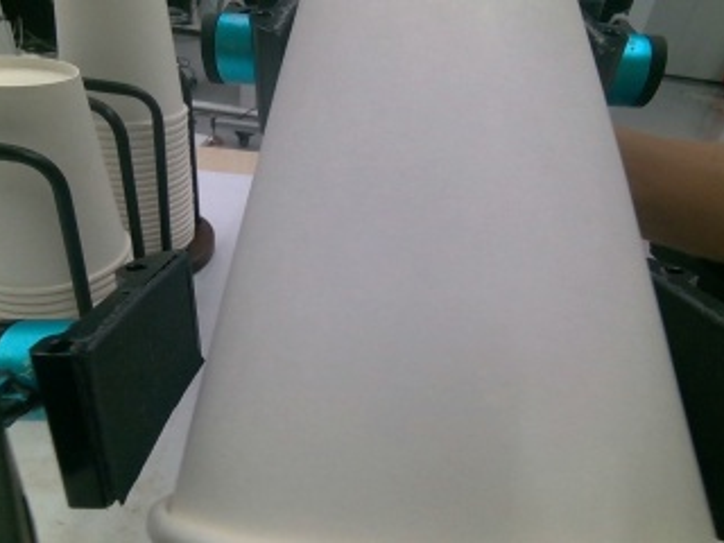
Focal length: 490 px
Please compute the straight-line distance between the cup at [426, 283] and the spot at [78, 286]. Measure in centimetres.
21.2
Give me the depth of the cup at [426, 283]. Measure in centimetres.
5.7
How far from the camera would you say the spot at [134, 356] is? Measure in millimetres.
75
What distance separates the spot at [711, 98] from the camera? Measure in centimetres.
433.8
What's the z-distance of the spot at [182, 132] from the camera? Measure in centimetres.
31.7
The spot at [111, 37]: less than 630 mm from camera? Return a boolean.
True
